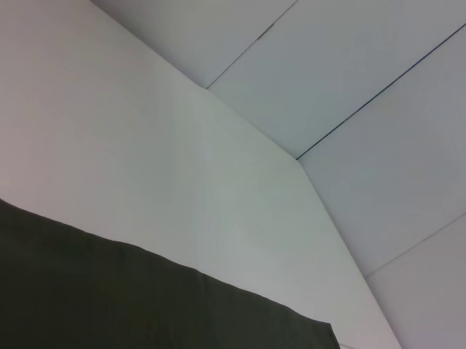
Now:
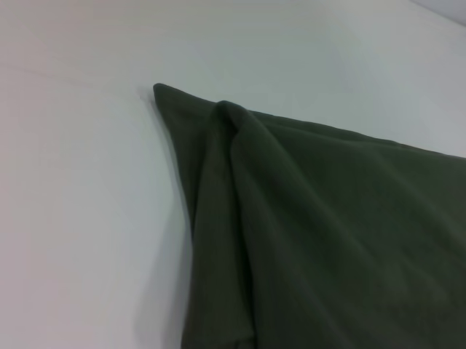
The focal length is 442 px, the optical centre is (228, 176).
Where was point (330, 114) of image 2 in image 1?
[148, 242]
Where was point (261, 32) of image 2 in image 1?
[105, 145]
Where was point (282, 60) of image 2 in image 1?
[117, 179]
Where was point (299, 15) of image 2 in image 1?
[148, 130]
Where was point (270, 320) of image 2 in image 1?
out of view
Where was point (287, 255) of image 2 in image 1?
out of view
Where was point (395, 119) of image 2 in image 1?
[207, 249]
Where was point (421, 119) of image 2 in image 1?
[230, 250]
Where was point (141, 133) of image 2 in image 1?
out of view
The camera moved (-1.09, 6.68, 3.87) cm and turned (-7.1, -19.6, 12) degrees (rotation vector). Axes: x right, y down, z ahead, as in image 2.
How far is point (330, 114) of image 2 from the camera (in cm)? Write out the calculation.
In image 1: (148, 242)
Lens distortion: small
Corrected for the turn = (148, 242) rotated by (7.1, 19.6, -12) degrees = (309, 186)
Disparity in y = 186 - 114 = 72 px
Pixels from centre = 186 - 176 = 10 px
Depth = (focal length * move down - pixels from centre * move ahead) / disparity = (442 * 6.68 - 10 * 3.87) / 72 = (2952.56 - 38.7) / 72 = 2913.86 / 72 = 40.5 cm
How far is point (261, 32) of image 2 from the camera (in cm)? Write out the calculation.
In image 1: (105, 145)
Lens distortion: small
Corrected for the turn = (105, 145) rotated by (7.1, 19.6, -12) degrees = (248, 101)
Disparity in y = 101 - 32 = 69 px
Pixels from centre = 101 - 176 = -75 px
Depth = (focal length * move down - pixels from centre * move ahead) / disparity = (442 * 6.68 - (-75) * 3.87) / 69 = (2952.56 - (-290.25)) / 69 = 3242.81 / 69 = 47.0 cm
